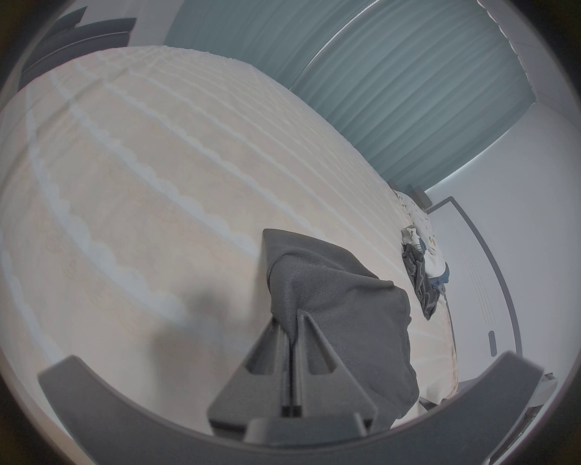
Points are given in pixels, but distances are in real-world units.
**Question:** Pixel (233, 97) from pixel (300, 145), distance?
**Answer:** Roughly 19.6 cm.

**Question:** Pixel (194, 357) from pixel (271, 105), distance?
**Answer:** Roughly 56.8 cm.

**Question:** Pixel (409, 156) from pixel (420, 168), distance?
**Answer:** Roughly 19.4 cm.

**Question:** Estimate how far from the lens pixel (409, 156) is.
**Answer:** Roughly 122.4 cm.

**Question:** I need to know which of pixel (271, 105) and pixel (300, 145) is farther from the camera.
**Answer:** Pixel (271, 105).

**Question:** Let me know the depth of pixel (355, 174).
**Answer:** Roughly 54.6 cm.

